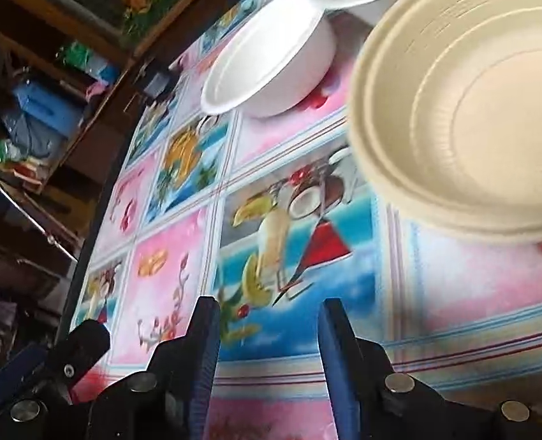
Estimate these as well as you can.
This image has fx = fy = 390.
Calculate the distance from pixel (334, 14) to pixel (32, 274).
A. 1875 millimeters
B. 4109 millimeters
Answer: B
Need the farther of pixel (420, 270) and pixel (34, 134) from the camera.
A. pixel (420, 270)
B. pixel (34, 134)
Answer: B
How far into the scene is pixel (334, 14), counting from the camera?
A. 310 millimeters
B. 584 millimeters
Answer: A
